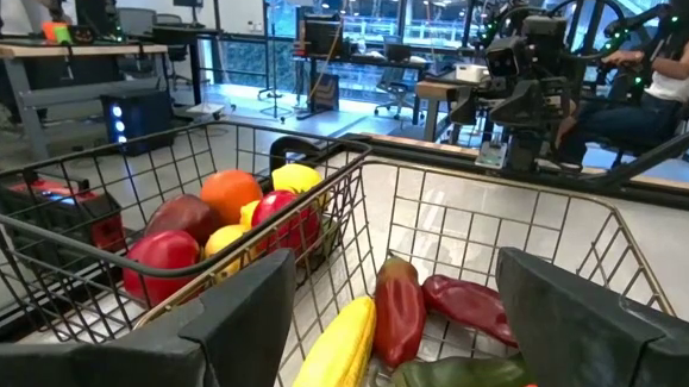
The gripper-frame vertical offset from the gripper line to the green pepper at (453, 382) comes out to 0.141 metres down.
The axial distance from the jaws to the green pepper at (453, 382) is 0.097 metres.
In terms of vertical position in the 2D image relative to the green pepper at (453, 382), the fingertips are further up.
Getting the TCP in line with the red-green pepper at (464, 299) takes 0.080 metres right and 0.141 metres down.
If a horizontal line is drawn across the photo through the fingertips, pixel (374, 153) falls above it.
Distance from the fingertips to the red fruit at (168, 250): 0.277 metres.
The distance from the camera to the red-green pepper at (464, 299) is 0.336 metres.
